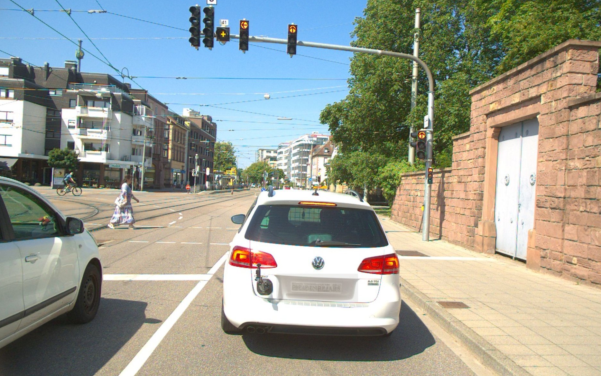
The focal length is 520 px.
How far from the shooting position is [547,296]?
6855 mm

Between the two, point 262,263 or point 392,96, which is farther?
point 392,96

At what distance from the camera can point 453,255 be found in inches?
460

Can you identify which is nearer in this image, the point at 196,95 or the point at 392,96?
the point at 392,96

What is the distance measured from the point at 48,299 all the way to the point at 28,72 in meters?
76.4

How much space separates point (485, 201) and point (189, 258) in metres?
7.15

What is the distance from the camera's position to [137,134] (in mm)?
75979

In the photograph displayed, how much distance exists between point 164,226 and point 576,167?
13.1 metres

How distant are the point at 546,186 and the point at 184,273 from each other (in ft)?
21.8

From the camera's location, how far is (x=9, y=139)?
6464cm

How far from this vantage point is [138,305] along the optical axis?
6381mm

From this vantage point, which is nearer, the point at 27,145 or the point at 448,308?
the point at 448,308

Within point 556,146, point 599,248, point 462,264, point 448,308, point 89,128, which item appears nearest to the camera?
point 448,308

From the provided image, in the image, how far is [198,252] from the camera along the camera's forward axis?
11.2 m

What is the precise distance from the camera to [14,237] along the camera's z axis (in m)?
4.04

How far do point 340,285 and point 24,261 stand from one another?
2.59m

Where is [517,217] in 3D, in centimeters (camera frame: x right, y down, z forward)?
(474, 60, 1131)

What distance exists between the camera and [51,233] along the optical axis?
484 cm

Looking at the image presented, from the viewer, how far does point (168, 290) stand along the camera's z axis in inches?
285

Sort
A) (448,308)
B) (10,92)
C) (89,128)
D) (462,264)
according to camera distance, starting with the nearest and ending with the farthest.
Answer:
1. (448,308)
2. (462,264)
3. (10,92)
4. (89,128)

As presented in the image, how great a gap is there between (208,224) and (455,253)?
31.7 feet

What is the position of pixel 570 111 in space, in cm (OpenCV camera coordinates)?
(464, -124, 888)

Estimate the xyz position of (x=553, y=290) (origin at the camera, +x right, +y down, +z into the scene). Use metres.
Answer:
(3.64, 1.40, 7.46)
